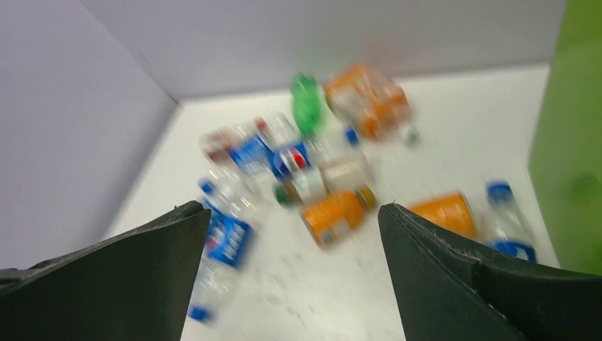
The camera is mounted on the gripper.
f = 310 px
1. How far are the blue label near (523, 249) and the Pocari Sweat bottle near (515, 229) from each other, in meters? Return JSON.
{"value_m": 0.065}
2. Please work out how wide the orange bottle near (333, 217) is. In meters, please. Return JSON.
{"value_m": 0.065}
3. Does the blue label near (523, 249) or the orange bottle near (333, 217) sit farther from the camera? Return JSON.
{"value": "orange bottle"}
